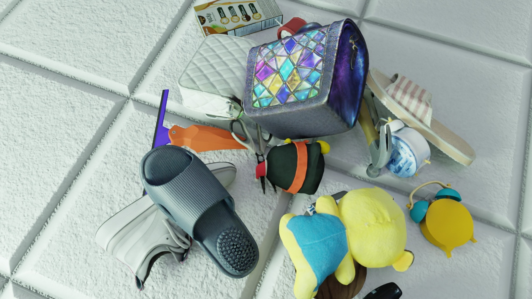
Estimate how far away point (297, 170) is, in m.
0.638
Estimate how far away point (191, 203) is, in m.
0.558
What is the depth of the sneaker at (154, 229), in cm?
65.7
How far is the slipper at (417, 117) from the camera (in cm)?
73.4
